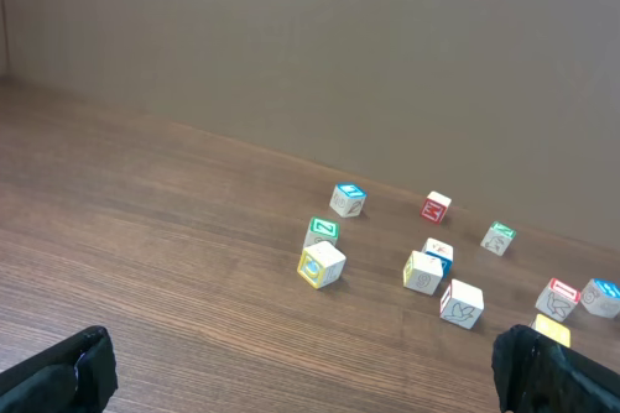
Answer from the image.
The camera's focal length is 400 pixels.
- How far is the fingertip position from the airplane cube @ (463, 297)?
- Close to 12.5 in.
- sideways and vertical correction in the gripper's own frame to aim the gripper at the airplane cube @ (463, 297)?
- The gripper should go 5.6 in right and 6.7 in down.
